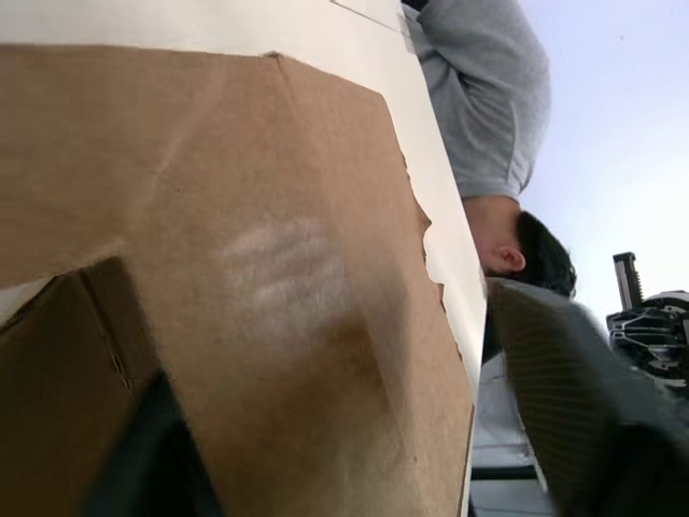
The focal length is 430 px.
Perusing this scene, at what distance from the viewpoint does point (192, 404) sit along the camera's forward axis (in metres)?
0.052

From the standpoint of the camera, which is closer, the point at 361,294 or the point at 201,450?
the point at 201,450

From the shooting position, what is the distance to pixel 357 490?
2.83 inches

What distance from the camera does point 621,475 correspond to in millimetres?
57

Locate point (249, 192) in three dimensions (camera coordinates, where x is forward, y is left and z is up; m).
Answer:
(0.064, 0.014, 0.010)

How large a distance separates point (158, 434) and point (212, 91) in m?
0.048

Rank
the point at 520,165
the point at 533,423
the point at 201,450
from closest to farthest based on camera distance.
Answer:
1. the point at 201,450
2. the point at 533,423
3. the point at 520,165

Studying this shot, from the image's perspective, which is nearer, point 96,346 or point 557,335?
point 557,335

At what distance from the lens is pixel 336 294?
0.076 m

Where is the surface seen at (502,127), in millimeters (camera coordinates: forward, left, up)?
(777, -290, 238)

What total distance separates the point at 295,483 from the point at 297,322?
2.4 centimetres

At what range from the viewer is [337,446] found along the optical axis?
7.0 cm

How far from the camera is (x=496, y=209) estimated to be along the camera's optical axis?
800mm

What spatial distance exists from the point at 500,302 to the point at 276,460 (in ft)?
0.161

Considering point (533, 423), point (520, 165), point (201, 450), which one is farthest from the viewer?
point (520, 165)

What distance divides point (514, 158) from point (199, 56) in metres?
0.831

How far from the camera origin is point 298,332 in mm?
68

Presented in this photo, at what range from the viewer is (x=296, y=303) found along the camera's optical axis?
6.9cm

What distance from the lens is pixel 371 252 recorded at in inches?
3.53

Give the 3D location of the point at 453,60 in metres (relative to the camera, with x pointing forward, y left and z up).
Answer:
(0.767, -0.199, 0.356)

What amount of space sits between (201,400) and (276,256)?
0.023 m
